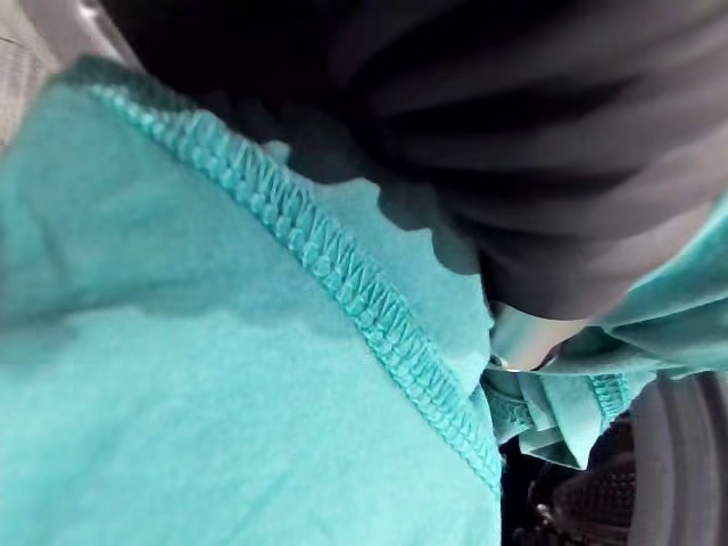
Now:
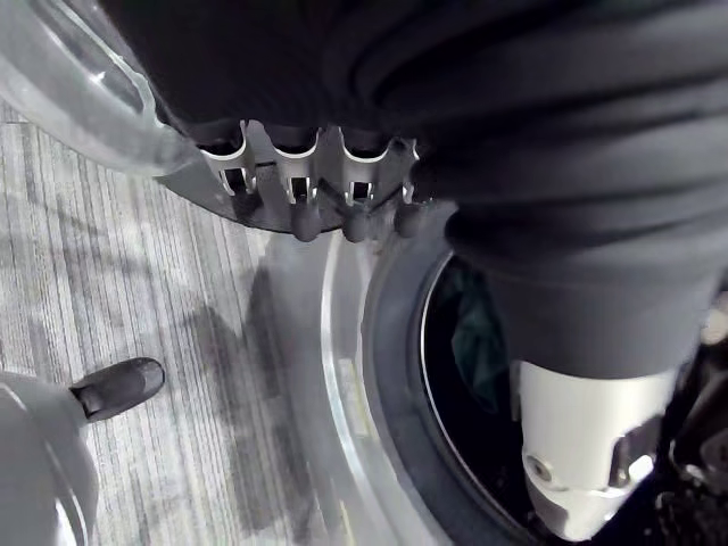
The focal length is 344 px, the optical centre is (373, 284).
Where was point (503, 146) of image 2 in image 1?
on the gripper
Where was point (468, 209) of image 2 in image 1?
on the gripper
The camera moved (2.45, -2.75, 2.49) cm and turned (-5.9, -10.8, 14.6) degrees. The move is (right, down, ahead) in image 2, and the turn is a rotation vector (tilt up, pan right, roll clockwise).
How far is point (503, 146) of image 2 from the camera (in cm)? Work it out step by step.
Match in image 1: it moves with the camera, so can't triangulate
Depth ≈ 5.1 cm
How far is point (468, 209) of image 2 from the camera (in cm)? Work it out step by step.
Match in image 1: it moves with the camera, so can't triangulate
Depth ≈ 6.5 cm
